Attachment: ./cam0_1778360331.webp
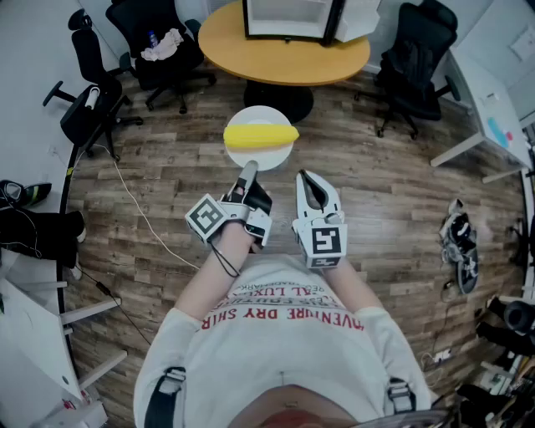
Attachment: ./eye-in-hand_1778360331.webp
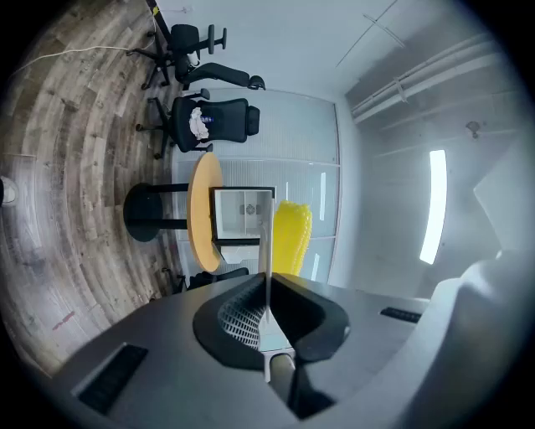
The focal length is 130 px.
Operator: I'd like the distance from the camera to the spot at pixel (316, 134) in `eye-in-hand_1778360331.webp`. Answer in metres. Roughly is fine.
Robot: 1.5
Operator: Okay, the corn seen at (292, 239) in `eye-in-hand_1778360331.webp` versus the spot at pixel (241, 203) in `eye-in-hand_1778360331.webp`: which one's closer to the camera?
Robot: corn seen at (292, 239) in `eye-in-hand_1778360331.webp`
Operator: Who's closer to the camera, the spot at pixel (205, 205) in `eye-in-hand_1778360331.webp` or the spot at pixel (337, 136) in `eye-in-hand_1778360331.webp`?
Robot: spot at pixel (205, 205) in `eye-in-hand_1778360331.webp`
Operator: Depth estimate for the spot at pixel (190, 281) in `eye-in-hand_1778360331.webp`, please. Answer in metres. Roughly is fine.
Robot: 1.1
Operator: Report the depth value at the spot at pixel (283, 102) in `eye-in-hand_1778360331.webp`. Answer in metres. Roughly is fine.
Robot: 1.4
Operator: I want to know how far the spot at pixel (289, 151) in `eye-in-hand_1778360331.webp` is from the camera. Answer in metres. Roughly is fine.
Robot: 1.5
